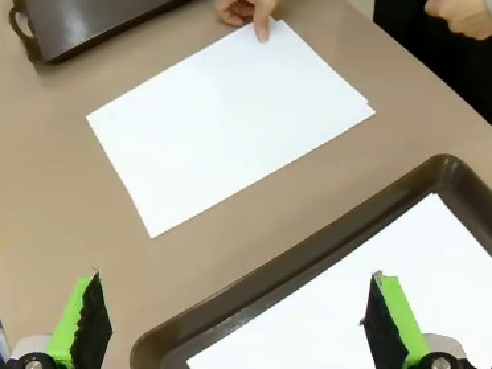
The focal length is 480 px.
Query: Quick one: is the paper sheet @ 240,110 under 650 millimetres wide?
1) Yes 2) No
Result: 1) Yes
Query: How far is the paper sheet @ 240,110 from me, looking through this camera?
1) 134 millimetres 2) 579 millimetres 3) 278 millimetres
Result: 2) 579 millimetres
